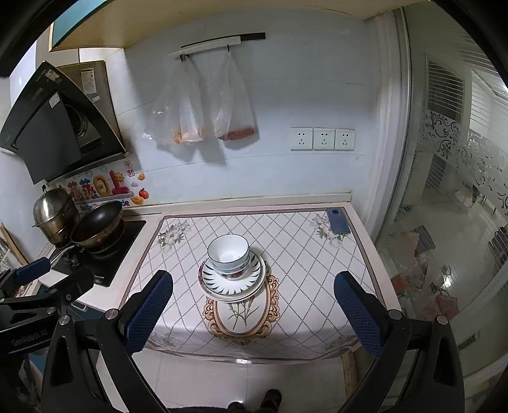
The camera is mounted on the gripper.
[request] Gust hitting the blue phone on its centre-facing side: would it move left or right in the photo?
[reply] right
[request] Cropping away the half of the image with the blue phone, which half would be kept, right or left?
[reply] left
